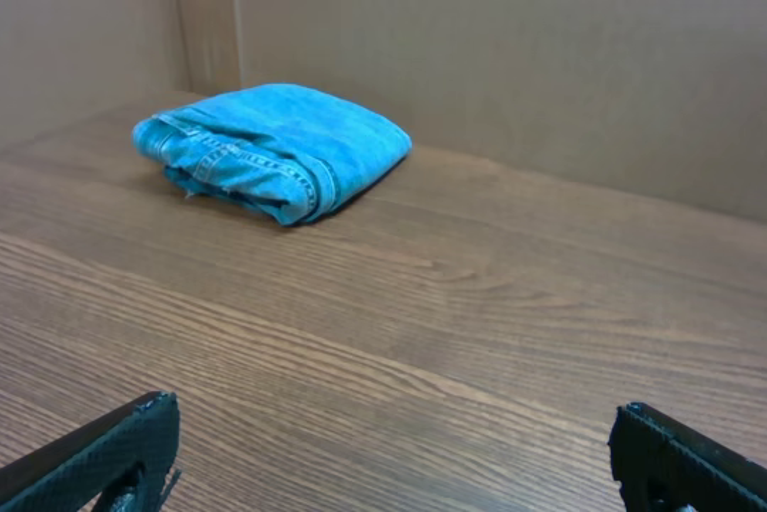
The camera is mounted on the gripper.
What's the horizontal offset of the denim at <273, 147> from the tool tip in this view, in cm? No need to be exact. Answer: left by 12 centimeters
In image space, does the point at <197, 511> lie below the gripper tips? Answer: yes
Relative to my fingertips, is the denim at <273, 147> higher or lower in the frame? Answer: higher
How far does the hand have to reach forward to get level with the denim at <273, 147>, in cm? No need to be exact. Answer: 36 centimeters
